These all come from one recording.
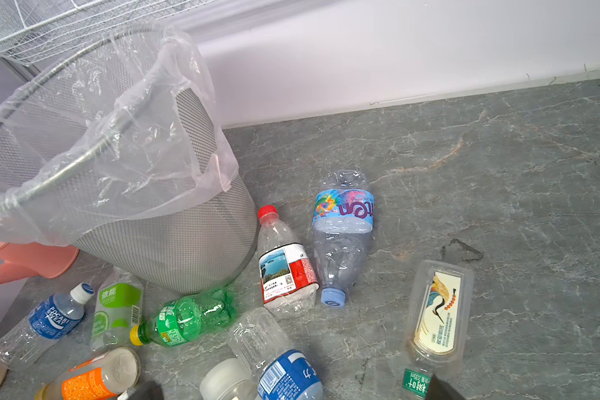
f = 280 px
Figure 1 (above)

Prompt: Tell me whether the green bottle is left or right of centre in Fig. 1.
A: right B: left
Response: B

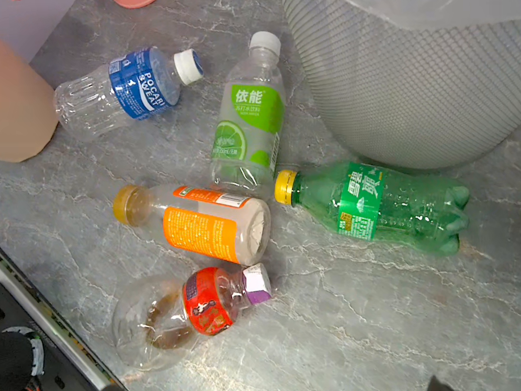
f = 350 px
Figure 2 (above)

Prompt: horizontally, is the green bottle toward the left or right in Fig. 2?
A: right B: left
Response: A

